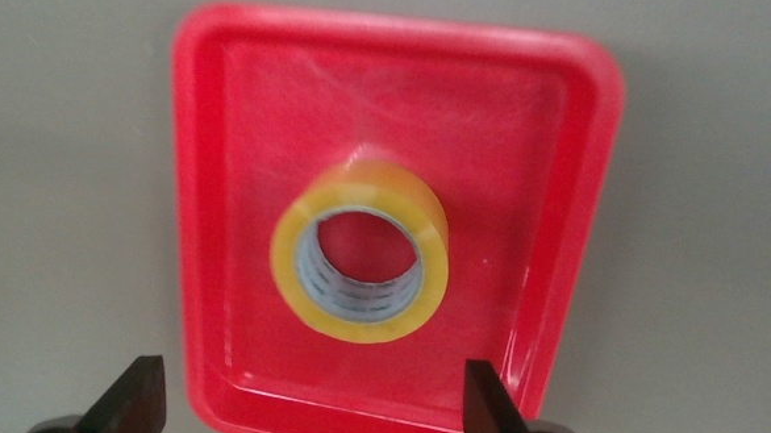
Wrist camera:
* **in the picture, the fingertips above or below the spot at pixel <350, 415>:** above
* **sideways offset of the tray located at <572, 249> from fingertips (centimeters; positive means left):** -14.8
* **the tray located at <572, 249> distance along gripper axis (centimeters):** 14.9
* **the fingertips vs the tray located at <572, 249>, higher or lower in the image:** lower
